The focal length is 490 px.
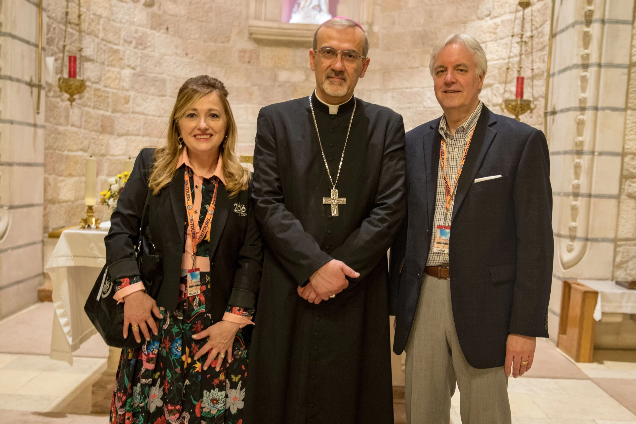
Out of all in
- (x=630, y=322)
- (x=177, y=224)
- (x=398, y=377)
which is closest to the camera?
(x=177, y=224)

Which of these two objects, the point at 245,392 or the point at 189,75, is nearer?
the point at 245,392

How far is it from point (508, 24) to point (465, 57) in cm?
425

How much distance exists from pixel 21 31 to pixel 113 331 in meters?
3.93

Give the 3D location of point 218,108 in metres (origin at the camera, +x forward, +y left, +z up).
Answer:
(2.08, 0.42, 0.43)

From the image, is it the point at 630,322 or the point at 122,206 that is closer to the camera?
the point at 122,206

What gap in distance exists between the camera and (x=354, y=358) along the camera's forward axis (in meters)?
2.04

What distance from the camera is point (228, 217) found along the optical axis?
2059 millimetres

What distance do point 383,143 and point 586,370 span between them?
9.88 ft

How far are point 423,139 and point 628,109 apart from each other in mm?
2992

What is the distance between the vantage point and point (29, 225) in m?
4.93

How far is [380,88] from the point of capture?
6.87 m

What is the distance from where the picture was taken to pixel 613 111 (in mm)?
4176

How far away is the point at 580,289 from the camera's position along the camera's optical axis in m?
4.02

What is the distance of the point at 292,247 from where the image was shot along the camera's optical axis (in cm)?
190

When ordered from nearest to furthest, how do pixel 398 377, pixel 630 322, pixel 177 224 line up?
pixel 177 224 < pixel 398 377 < pixel 630 322

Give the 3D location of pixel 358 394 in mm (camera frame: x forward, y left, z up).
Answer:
(2092, -170, -772)

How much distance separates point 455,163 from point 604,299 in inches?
107

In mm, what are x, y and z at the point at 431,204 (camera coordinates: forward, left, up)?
(2037, -469, 32)

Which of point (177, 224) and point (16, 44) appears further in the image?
point (16, 44)

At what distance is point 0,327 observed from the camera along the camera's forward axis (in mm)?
4387

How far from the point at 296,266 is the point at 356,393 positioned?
62cm

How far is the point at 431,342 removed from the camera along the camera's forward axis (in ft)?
6.76
